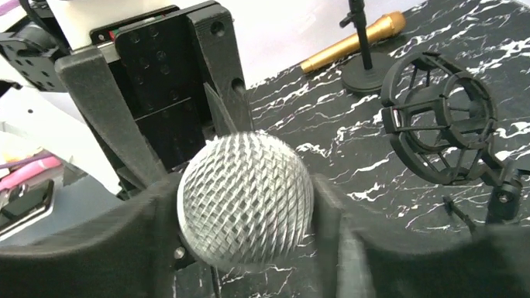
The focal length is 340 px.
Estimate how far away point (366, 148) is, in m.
0.56
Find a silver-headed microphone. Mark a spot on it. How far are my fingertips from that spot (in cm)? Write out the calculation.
Where the fingertips would meet: at (245, 180), depth ≈ 14.9 cm
Silver-headed microphone: at (245, 191), depth ≈ 10.6 cm
Forward = object depth - fingertip depth = 10.6 - 14.9 = -4.3 cm
Right of the fingertips ≈ 0.2 cm
Down from the fingertips ≈ -0.2 cm
Straight-line distance = √(forward² + right² + down²) = √((-4.3)² + 0.2² + (-0.2)²) = 4.3 cm
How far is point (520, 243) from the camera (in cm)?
3.4
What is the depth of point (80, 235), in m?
0.08
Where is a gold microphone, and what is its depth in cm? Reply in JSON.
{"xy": [389, 25], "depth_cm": 69.1}
